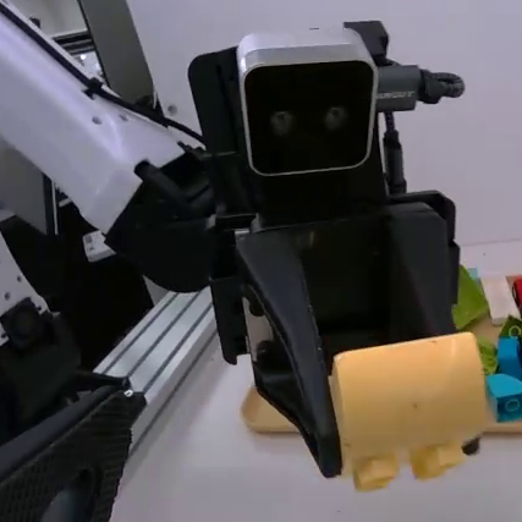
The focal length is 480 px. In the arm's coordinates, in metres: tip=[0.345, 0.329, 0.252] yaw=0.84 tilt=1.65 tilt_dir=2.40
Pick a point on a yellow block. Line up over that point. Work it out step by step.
Yellow block: pixel (413, 397)
Spot straight below the gripper: (338, 429)
Offset right in the image ≈ 0.016 m
Offset up in the image ≈ 0.005 m
Image right, in the arm's axes = (cos(yaw), sin(yaw)) = (cos(0.84), sin(0.84)) = (0.667, 0.745)
Image up, in the arm's axes = (-sin(yaw), cos(yaw)) = (-0.745, 0.667)
Move = offset right × image right + offset up × image up = 0.016 × (0.667, 0.745) + 0.005 × (-0.745, 0.667) = (0.007, 0.015) m
Goal = tip + move = (0.345, 0.329) + (0.007, 0.015) = (0.352, 0.344) m
Length of the move = √(0.007² + 0.015²) = 0.017 m
Lined up already (within 0.02 m)? 0.017 < 0.02, so yes
